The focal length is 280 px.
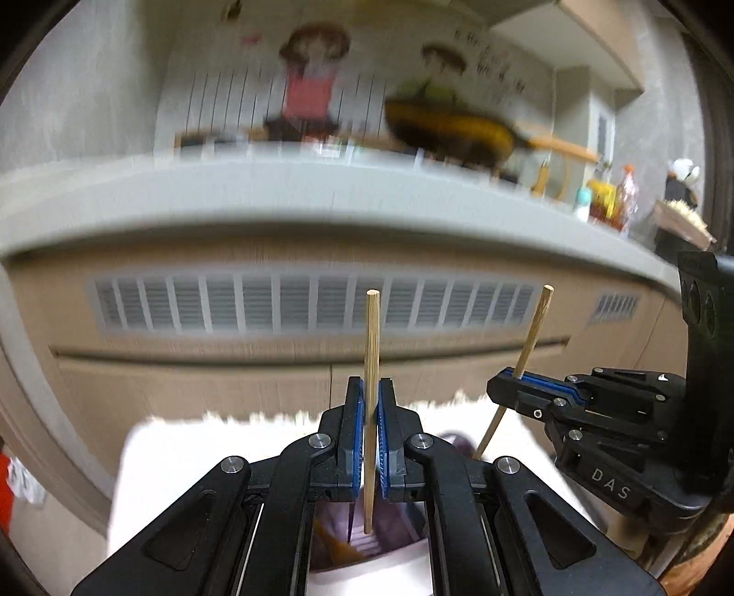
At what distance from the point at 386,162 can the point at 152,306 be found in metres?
0.270

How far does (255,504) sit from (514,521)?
70 millimetres

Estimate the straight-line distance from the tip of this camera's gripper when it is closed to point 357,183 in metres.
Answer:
0.161

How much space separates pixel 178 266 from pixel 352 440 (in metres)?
0.241

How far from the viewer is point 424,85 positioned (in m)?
0.644

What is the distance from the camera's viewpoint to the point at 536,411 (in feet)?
0.396

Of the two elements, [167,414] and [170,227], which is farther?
[167,414]

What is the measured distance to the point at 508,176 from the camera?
830mm

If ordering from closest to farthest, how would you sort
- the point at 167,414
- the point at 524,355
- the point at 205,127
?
the point at 524,355 → the point at 167,414 → the point at 205,127

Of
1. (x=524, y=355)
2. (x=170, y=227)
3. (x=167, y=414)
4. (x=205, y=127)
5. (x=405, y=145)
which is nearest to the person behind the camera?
(x=524, y=355)

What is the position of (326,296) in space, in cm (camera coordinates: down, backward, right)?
(-1.3, -28.0, -4.2)

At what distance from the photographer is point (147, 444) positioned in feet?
0.844

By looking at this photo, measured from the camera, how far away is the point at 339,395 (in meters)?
0.351

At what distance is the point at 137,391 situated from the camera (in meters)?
0.272

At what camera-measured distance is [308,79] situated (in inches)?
22.57

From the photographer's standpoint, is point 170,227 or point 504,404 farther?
point 170,227

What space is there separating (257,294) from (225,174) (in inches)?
4.71

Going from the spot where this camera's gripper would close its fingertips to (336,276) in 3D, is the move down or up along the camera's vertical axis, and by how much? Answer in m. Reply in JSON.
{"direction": "up", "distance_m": 0.067}

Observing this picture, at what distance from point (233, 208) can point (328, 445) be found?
7.66 inches

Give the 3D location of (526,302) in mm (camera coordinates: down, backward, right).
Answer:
(-11, -357, 226)

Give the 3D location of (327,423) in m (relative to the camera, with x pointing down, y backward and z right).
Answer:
(0.041, -0.095, -0.014)

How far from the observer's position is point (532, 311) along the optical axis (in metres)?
0.369

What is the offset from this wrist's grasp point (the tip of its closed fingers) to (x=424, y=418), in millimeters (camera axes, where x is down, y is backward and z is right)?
(123, -251, 81)

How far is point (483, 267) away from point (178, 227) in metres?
0.328

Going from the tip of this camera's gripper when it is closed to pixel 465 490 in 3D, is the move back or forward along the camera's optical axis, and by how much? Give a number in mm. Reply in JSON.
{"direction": "back", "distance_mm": 70}

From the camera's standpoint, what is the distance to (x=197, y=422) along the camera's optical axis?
0.313 m

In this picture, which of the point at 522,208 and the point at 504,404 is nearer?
the point at 504,404
